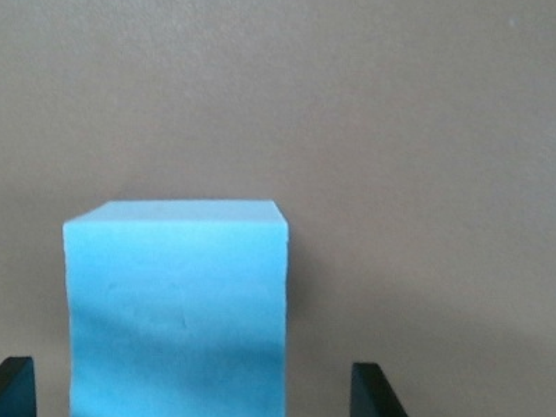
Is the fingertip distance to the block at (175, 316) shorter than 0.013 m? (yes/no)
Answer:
no
